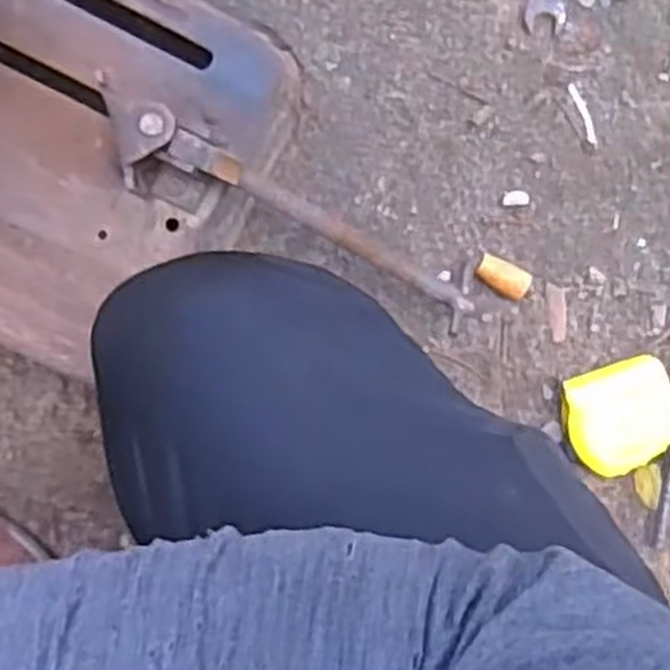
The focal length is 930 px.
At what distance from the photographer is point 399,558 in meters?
0.262

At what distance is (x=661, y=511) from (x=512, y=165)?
303 millimetres

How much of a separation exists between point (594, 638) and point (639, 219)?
1.812ft

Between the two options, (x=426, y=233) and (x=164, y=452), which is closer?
(x=164, y=452)

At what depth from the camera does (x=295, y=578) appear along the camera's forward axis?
0.252 metres

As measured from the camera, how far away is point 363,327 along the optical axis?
484 millimetres

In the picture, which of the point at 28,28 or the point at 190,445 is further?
the point at 28,28

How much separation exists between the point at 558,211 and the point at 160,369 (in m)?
0.379

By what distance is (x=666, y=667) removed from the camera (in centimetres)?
21.7

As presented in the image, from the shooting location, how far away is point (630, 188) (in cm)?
71.6

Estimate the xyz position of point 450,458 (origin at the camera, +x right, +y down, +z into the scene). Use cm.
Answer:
(5.6, 6.0, 44.5)

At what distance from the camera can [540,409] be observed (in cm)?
73.1

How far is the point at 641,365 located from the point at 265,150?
327mm

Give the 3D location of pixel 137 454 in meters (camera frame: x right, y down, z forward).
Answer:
(-0.092, 0.058, 0.473)

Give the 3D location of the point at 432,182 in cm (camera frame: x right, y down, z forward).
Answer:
(7.7, -12.0, 72.9)

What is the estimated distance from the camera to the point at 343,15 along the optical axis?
731 mm

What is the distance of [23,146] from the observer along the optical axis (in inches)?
27.02

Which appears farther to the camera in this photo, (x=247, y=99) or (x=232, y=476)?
(x=247, y=99)

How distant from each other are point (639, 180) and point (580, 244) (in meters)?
0.070

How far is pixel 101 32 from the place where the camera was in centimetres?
67.7

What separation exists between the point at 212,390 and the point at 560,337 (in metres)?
0.355
